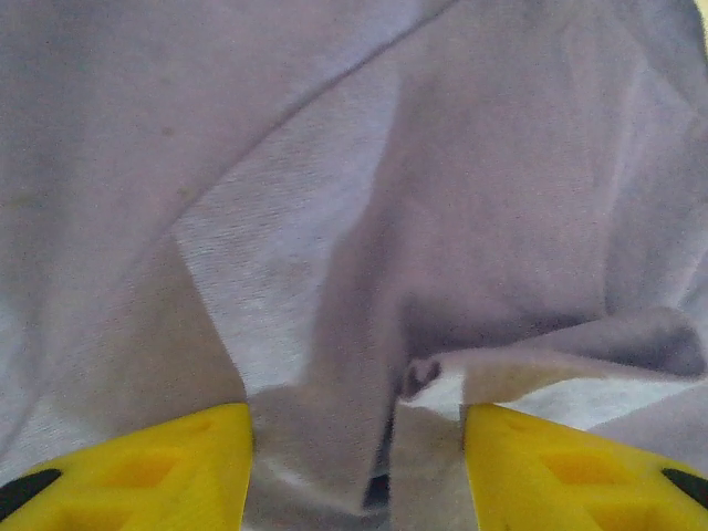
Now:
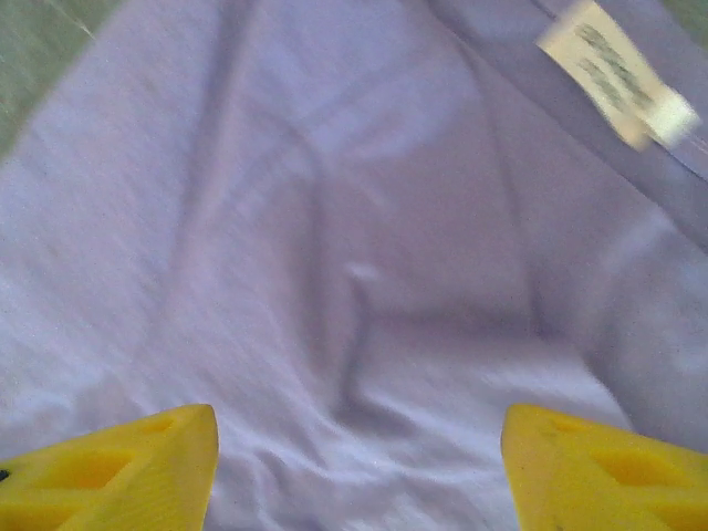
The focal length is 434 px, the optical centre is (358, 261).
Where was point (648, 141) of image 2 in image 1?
out of view
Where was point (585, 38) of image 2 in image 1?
out of view
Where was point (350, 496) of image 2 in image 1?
out of view
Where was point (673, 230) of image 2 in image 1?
out of view
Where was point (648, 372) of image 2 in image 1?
out of view
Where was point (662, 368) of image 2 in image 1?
out of view
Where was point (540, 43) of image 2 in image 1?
out of view
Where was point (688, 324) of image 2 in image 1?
out of view
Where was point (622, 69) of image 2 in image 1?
out of view
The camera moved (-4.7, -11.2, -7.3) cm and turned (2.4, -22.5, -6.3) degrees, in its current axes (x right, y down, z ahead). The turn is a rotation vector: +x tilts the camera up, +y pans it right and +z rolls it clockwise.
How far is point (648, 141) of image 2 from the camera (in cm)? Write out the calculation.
In image 1: out of view, so can't triangulate
Estimated depth ≈ 12.5 cm
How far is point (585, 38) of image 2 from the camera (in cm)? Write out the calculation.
In image 1: out of view, so can't triangulate
Estimated depth ≈ 12.0 cm
